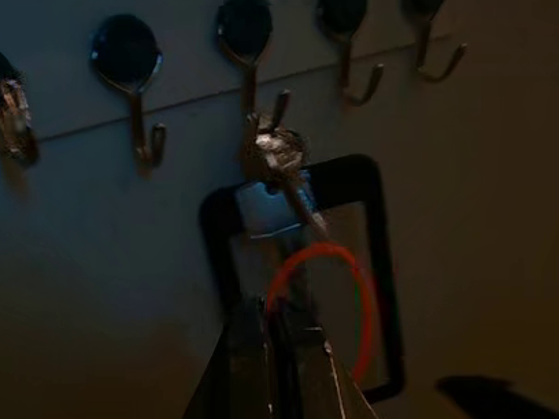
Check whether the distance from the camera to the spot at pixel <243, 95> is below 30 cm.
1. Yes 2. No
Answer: 1
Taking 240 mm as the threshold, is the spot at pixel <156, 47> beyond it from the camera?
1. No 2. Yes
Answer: 1
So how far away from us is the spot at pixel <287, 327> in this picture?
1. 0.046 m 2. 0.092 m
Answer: 2
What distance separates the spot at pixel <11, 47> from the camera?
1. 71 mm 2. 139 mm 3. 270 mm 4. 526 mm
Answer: 2
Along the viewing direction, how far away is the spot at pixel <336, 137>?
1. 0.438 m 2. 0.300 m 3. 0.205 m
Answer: 3
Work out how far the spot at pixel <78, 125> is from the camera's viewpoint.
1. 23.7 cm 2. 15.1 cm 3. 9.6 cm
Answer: 2
